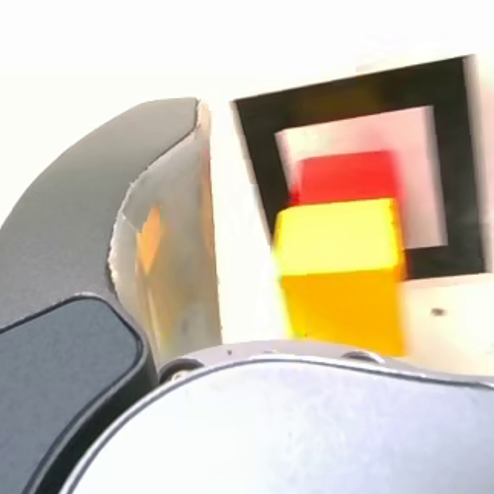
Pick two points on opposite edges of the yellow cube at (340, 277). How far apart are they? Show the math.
Actual span ≈ 4.0 cm
Edges: (279, 277), (402, 277)
Span in pixels = 402 - 279 = 123 px
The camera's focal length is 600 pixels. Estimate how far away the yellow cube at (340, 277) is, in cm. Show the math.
Distance from the camera = focal length * actual span / span in pixels = 600 * 4.0 / 123 = 19.5 cm
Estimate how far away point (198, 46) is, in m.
0.251
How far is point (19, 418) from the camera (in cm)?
6.1
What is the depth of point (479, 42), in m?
0.228
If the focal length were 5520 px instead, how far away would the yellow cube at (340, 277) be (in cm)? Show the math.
Distance from the camera = focal length * actual span / span in pixels = 5520 * 4.0 / 123 = 179.5 cm
